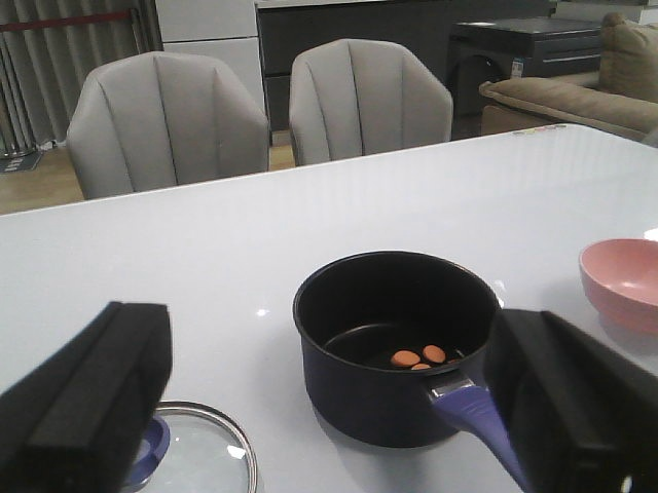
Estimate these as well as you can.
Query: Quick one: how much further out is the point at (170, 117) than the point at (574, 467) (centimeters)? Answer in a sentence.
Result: My estimate is 127.5 centimetres.
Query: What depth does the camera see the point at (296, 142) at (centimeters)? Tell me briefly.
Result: Looks like 132.2 centimetres.
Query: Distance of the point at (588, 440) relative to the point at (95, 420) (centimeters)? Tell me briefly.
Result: Somewhere around 7.0 centimetres.
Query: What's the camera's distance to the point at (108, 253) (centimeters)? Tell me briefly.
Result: Approximately 70.0 centimetres.
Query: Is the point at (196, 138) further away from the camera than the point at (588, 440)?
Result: yes
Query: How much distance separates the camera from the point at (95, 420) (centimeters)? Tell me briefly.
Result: Looks like 7.3 centimetres.
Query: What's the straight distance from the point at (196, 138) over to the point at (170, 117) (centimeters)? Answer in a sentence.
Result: It's about 8.6 centimetres.
